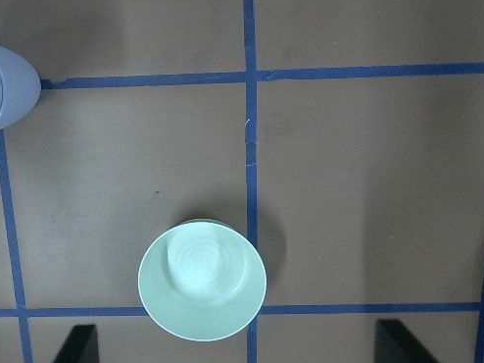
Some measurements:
<question>Is the mint-green bowl located at (x=203, y=283) less than 20 in from where the fingers end? Return JSON.</question>
<answer>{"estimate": true}</answer>
